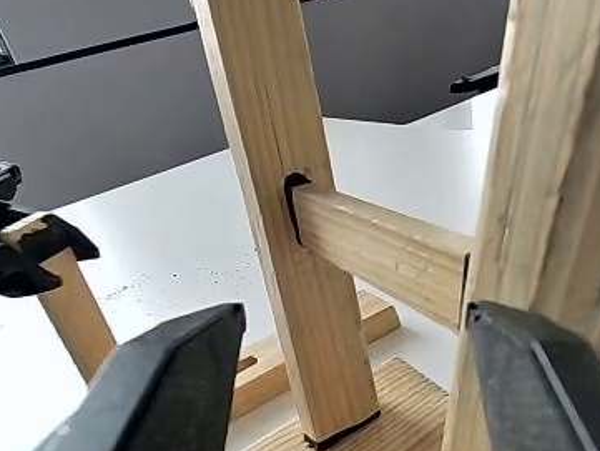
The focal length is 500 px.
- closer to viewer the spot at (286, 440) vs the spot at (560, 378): the spot at (560, 378)
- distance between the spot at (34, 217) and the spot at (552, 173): 26 cm
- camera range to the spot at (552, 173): 8 cm
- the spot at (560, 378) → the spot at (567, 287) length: 3 cm
